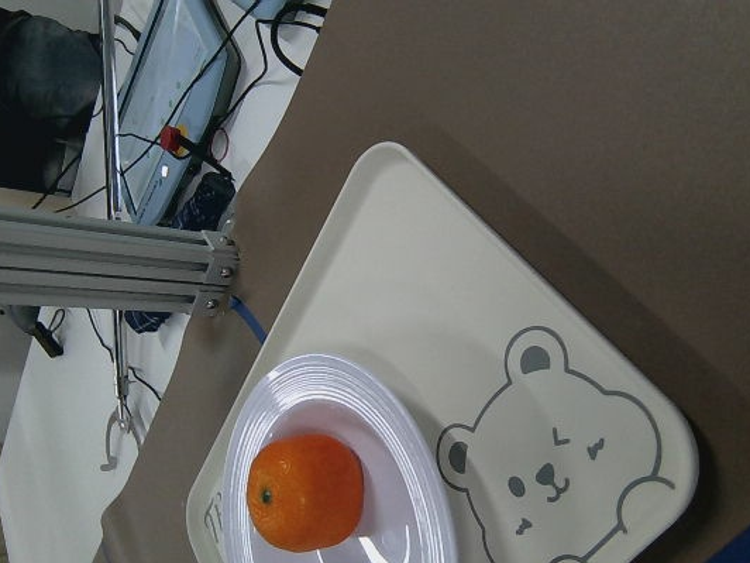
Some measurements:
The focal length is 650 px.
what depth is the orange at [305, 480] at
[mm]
375 mm.
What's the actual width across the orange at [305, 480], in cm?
7.0 cm.
